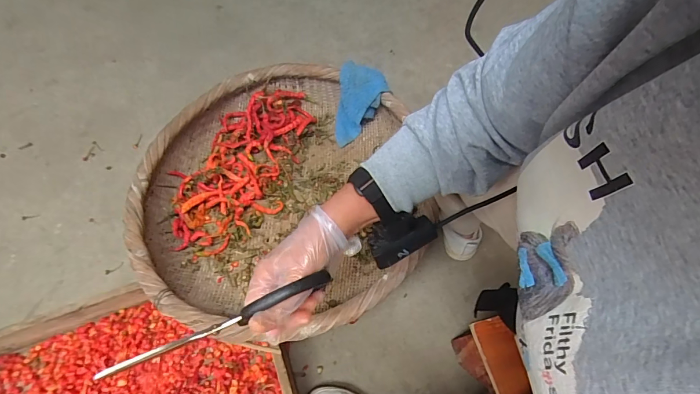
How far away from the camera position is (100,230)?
776mm

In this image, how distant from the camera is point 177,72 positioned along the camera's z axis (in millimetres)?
1035

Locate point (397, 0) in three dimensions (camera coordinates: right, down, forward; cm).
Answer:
(15.3, -63.5, 114.8)

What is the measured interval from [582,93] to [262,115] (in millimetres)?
642

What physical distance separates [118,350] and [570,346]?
0.700m

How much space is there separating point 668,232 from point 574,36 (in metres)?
0.125

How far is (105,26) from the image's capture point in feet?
3.582

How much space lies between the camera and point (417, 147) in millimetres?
345

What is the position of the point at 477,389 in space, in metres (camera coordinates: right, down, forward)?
(0.234, 0.354, 0.655)

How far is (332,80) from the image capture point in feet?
2.415

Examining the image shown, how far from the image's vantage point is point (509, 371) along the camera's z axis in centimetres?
46.1

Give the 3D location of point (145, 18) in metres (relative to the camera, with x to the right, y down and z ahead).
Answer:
(-0.663, -0.577, 1.150)

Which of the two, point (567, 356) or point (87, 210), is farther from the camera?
point (87, 210)

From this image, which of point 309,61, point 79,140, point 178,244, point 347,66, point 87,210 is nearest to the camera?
point 178,244

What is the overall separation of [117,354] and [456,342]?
1.993ft

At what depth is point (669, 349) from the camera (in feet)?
0.521

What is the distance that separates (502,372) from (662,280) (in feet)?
1.119

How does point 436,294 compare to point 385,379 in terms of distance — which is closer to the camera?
point 385,379

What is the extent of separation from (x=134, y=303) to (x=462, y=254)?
2.105 ft

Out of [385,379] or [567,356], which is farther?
[385,379]

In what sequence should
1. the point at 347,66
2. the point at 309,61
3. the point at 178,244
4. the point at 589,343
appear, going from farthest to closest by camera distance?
the point at 309,61 > the point at 347,66 > the point at 178,244 > the point at 589,343

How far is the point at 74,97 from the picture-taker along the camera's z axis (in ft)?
3.111

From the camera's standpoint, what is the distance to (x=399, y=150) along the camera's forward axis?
34.9 cm
